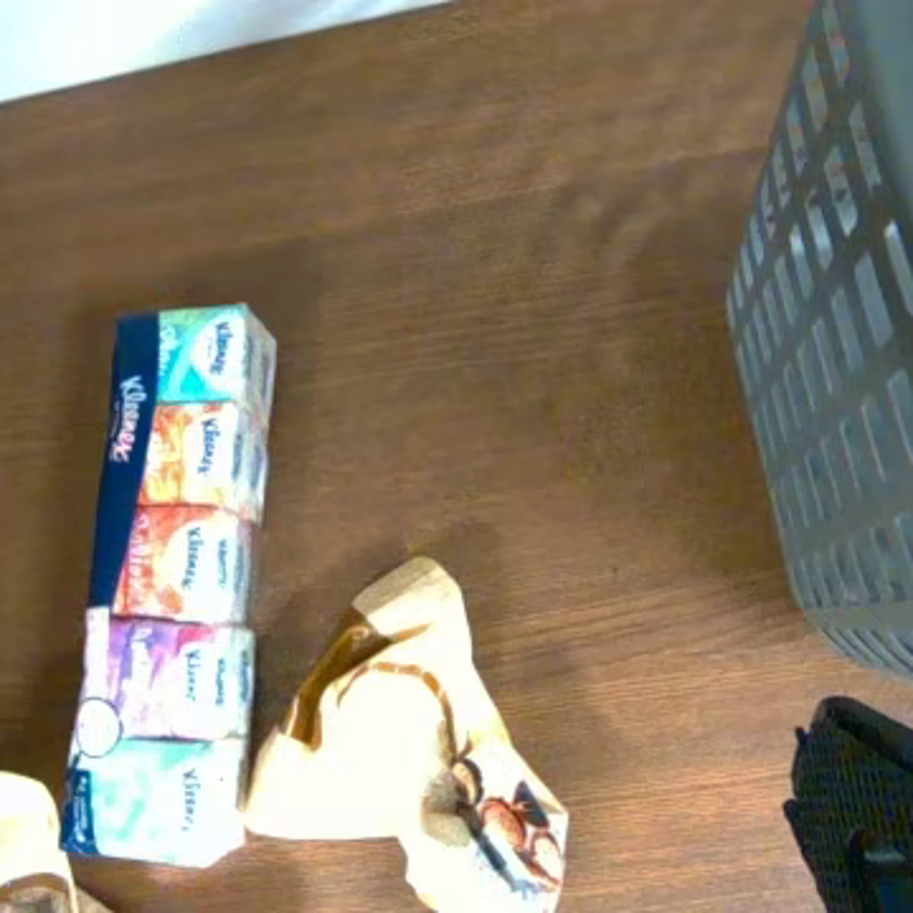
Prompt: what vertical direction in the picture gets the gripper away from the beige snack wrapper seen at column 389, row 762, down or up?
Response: Up

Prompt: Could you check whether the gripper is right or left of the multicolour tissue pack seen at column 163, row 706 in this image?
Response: Right

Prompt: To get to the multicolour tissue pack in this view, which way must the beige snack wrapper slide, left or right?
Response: Left

